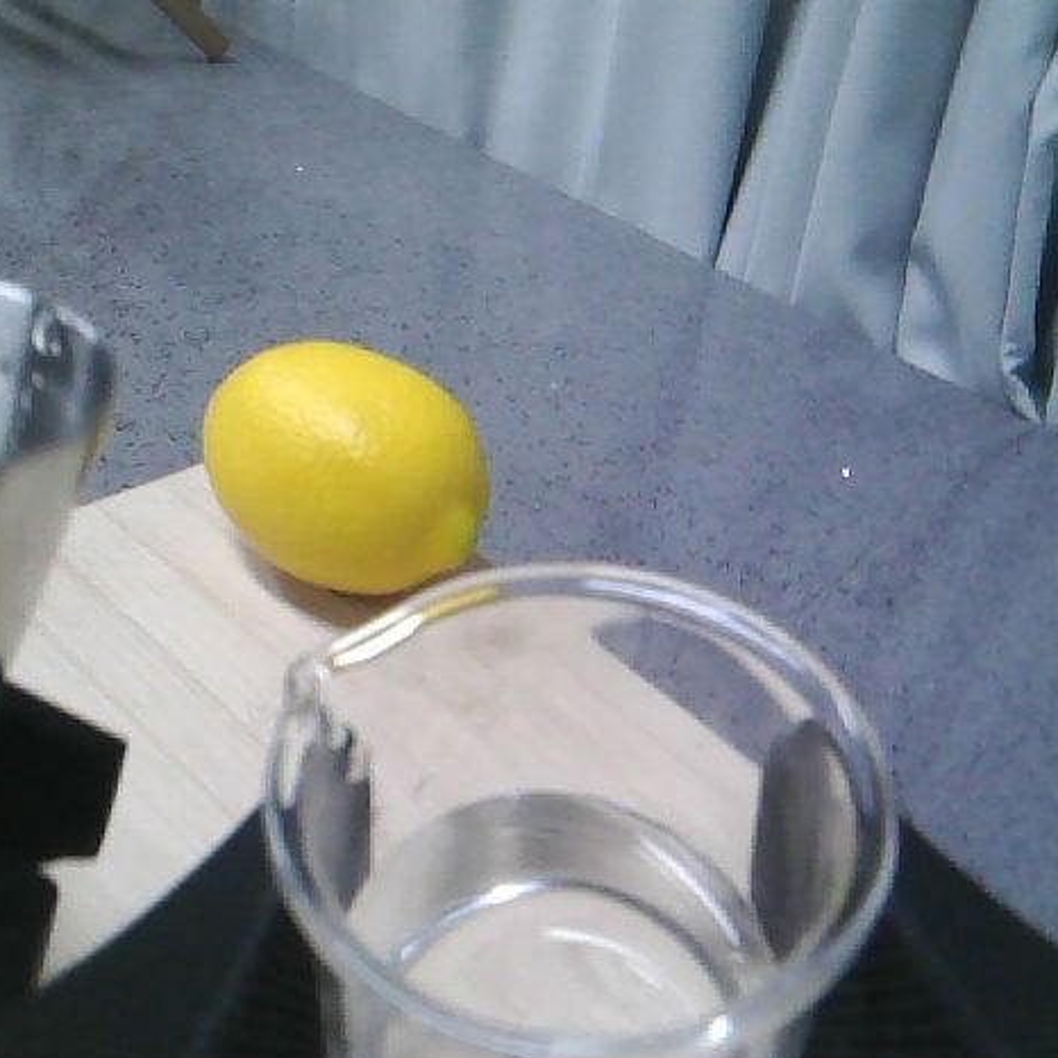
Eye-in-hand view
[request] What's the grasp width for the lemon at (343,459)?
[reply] 3.2 inches
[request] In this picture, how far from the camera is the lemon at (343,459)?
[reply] 11.1 inches
